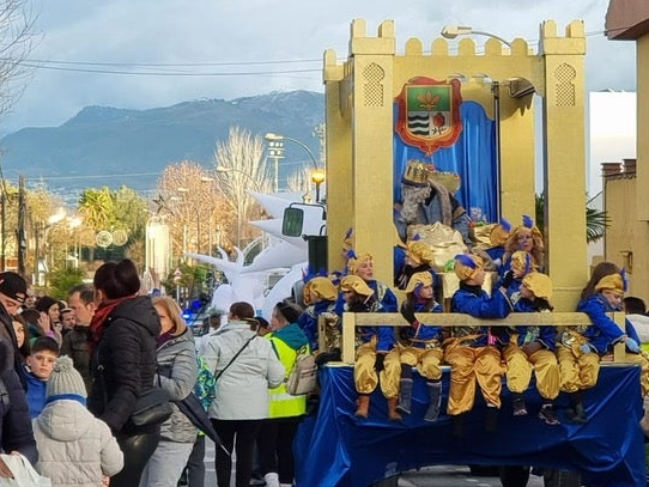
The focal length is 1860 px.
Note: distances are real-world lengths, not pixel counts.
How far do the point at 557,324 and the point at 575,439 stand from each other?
1091mm

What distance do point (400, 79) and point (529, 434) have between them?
3.67m

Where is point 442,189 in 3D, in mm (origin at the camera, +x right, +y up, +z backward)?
(1111, 508, -17537)

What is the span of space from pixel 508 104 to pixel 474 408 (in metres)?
3.72

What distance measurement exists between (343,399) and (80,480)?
6.45 meters

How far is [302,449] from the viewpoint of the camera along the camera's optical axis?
52.5ft

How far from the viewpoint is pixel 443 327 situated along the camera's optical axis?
15.2 metres

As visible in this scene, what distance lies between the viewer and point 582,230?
16.6 metres

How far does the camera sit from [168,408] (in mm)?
10079

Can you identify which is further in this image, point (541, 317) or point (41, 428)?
point (541, 317)

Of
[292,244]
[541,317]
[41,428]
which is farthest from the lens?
[292,244]

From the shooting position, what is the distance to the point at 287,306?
16.4 m

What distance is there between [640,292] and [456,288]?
80.9ft

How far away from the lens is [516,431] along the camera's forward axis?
15.7 metres

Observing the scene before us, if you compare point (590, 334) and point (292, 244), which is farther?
point (292, 244)

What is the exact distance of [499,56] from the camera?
1719 centimetres

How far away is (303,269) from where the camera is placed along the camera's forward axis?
24.3 metres

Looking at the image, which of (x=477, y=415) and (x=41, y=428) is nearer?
(x=41, y=428)

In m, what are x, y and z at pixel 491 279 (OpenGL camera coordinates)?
(1.37, -0.30, -15.26)

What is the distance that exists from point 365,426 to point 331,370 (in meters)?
0.58

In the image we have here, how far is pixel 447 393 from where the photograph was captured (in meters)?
15.1

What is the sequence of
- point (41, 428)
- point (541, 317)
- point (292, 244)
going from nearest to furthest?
1. point (41, 428)
2. point (541, 317)
3. point (292, 244)

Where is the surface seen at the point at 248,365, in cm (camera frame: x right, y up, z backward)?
(-62, -100, -1545)
